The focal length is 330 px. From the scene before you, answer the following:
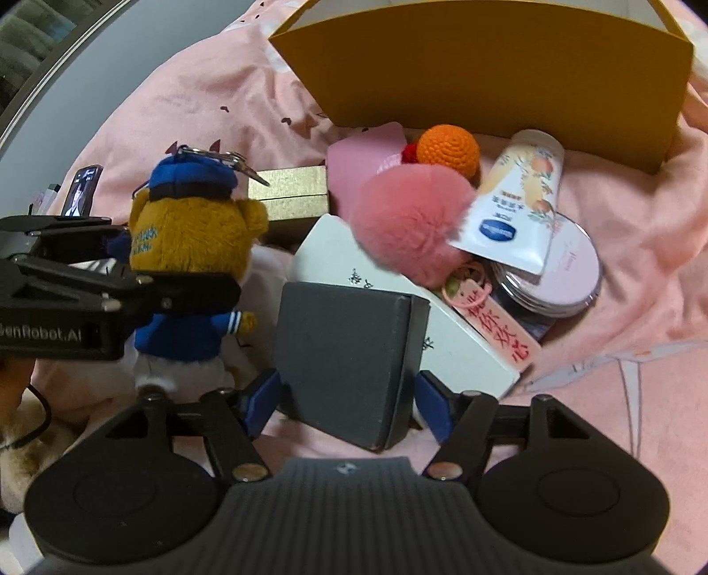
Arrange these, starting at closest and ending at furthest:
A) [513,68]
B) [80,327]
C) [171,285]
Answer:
[80,327]
[171,285]
[513,68]

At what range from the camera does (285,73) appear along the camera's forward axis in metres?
0.28

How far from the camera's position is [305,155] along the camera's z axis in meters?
0.27

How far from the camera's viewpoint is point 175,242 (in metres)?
0.13

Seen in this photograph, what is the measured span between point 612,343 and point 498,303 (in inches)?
2.89

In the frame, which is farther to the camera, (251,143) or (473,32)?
(251,143)

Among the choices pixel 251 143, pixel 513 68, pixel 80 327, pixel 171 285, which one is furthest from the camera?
pixel 251 143

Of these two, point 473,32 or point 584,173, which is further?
point 584,173

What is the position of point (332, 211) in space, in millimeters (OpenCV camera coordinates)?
(-11, -67, 251)

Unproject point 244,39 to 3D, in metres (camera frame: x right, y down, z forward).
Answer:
(-0.113, -0.284, 0.270)

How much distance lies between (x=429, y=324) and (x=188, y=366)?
12.0 cm

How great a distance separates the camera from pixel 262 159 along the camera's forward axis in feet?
0.90

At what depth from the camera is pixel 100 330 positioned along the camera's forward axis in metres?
0.08

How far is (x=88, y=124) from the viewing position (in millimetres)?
843

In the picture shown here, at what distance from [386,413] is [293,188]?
0.17 meters

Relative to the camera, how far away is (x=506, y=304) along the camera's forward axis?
0.556 feet

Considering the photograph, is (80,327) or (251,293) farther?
(251,293)

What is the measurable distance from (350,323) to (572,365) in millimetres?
124

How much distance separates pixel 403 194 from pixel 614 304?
137 millimetres

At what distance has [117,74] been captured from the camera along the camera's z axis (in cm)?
84.7

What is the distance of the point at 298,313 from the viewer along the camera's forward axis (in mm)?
147

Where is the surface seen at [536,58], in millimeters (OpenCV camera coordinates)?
(109, -138, 129)

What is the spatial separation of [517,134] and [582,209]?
71 millimetres
